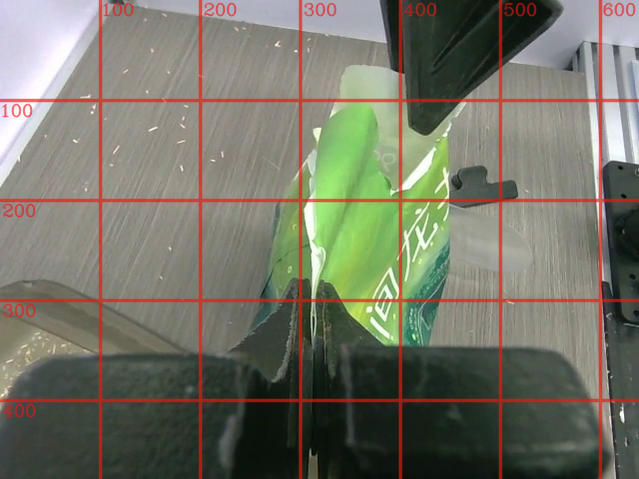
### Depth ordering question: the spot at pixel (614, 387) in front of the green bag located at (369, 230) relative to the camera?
Nope

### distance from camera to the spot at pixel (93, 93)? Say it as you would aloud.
Fifty-three centimetres

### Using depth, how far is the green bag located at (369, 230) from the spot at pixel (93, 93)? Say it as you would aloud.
Fifty-two centimetres

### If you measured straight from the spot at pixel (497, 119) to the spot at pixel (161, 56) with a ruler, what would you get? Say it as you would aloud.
Forty-seven centimetres

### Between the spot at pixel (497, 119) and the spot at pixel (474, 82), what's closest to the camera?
The spot at pixel (474, 82)

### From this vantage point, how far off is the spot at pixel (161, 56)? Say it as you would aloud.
Fifty-six centimetres

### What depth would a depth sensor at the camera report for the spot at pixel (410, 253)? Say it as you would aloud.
Twenty-four centimetres

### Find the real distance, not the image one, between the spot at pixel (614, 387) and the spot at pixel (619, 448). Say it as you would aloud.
Five centimetres

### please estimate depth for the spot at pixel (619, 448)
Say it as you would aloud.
Thirty-six centimetres

